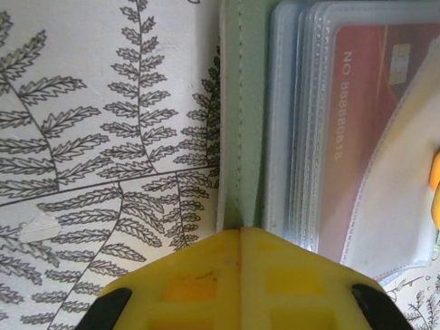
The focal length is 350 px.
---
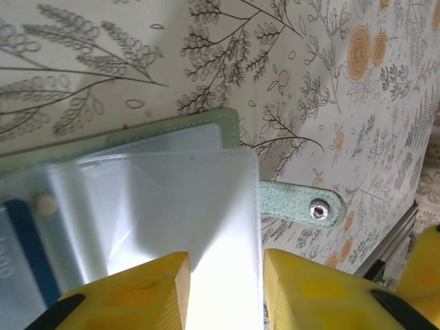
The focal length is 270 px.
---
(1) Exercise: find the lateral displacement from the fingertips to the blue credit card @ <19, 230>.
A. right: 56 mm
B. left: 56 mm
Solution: B
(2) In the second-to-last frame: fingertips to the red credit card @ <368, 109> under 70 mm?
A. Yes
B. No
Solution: A
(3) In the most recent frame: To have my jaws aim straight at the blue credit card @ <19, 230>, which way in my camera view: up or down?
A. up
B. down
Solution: A
